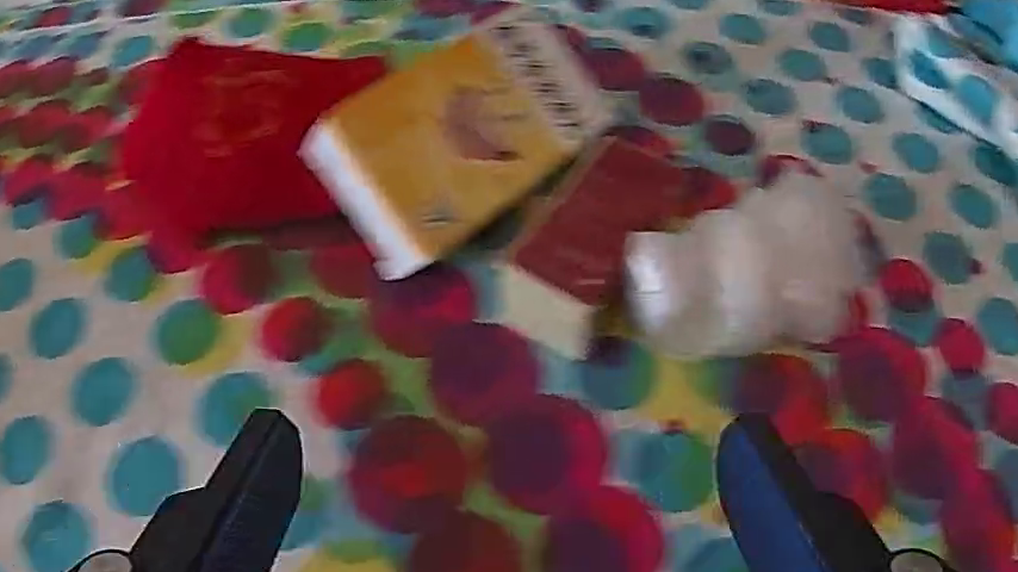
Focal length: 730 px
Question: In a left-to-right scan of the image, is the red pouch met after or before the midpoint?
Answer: before

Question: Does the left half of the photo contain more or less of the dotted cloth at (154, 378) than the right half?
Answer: more

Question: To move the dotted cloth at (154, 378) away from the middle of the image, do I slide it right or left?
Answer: left

